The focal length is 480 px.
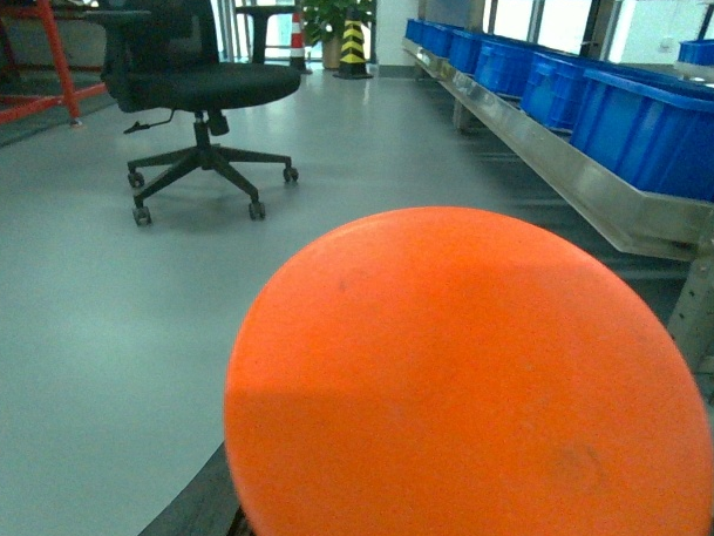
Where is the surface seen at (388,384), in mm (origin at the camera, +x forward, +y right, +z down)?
(67, 4, 17)

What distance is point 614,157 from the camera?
889 mm

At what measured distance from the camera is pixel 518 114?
1.312 meters

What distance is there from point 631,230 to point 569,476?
876 millimetres

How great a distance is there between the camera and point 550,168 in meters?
1.105

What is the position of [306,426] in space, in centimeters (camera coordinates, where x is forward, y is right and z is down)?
(6.7, -0.7, 2.3)

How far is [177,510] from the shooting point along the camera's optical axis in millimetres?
74

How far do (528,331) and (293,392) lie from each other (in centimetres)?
3.7

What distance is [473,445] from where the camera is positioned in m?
0.062

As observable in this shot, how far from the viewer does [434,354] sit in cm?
6.9

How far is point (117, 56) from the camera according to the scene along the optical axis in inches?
52.94

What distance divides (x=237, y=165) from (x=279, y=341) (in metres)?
2.123

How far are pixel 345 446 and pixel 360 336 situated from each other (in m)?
0.016

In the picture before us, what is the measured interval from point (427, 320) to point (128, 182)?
6.750ft

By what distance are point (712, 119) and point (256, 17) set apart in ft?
4.807

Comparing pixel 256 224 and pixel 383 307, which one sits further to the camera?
pixel 256 224

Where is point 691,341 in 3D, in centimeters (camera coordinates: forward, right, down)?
(85.8, 62.4, 13.8)

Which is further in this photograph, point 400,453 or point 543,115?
point 543,115

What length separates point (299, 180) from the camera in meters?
1.930

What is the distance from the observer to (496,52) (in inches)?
62.73

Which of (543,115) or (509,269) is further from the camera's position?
(543,115)
